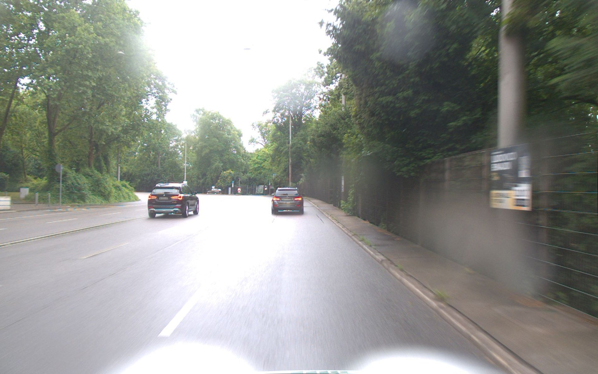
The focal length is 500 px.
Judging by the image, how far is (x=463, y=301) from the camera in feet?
20.3

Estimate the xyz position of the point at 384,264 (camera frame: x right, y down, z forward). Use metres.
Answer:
(1.60, 1.52, 9.98)

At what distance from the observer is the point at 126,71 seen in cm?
4784

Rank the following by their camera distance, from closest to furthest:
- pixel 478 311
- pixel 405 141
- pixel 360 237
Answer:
pixel 478 311
pixel 405 141
pixel 360 237

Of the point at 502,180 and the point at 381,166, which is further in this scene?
the point at 381,166

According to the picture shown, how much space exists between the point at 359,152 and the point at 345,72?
12.2ft

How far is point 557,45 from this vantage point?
15.2 feet

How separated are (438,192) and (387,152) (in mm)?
1547

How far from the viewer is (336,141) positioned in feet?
103

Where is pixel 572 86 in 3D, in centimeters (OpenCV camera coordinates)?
(273, -94, 511)

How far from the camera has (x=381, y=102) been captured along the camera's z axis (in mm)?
11459

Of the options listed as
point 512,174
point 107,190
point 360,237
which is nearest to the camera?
point 512,174

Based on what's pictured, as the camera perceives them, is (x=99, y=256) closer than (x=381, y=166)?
Yes

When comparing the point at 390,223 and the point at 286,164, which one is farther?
the point at 286,164

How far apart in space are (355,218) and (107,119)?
126 feet

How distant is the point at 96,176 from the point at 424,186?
155 feet

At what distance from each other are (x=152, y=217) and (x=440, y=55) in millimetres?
17778

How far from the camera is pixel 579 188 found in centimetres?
876

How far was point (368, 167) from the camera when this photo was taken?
14825 millimetres

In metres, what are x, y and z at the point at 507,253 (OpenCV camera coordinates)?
(3.28, 1.07, 8.08)

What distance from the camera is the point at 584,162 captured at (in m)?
5.88

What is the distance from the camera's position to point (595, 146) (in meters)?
5.28

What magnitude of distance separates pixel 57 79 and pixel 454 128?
37492 mm
